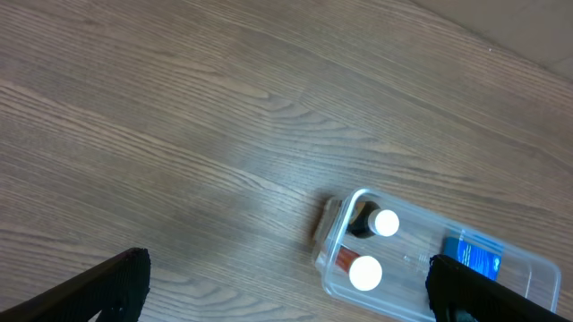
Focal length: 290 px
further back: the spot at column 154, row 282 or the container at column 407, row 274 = container at column 407, row 274
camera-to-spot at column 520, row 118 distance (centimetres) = 52
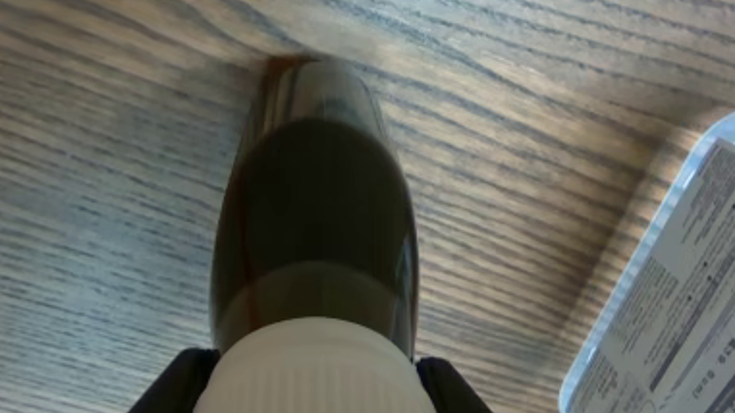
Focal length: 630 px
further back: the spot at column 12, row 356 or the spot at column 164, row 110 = spot at column 12, row 356
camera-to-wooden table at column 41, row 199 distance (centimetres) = 16
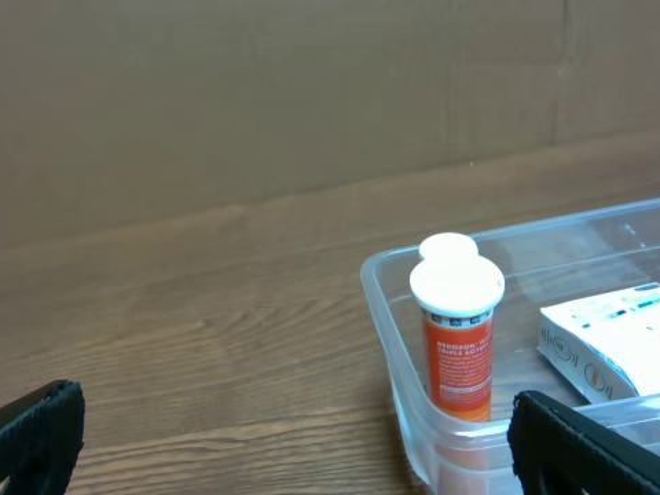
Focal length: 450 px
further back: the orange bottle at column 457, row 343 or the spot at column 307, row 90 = spot at column 307, row 90
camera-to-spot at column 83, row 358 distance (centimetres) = 37
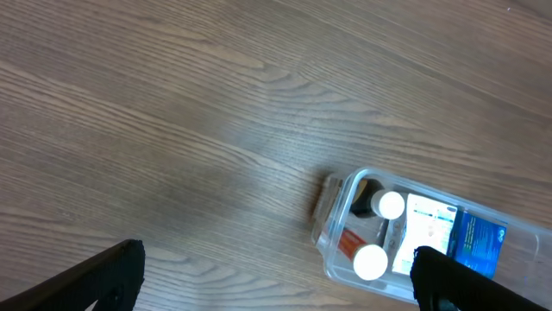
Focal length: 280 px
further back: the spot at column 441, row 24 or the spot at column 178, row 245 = spot at column 441, row 24
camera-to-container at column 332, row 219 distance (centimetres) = 33
